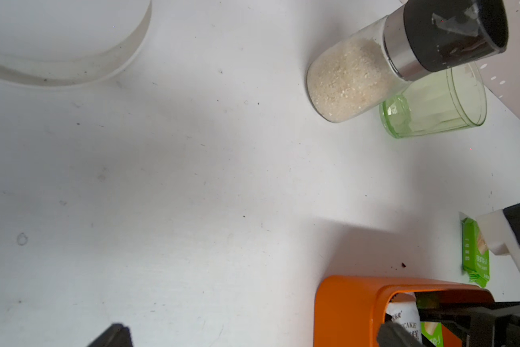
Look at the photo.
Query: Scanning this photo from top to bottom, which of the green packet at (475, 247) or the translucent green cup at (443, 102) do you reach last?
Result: the green packet
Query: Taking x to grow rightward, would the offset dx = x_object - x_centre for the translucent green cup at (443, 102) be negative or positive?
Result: positive
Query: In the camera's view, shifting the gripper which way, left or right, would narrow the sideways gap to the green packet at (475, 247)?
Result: right
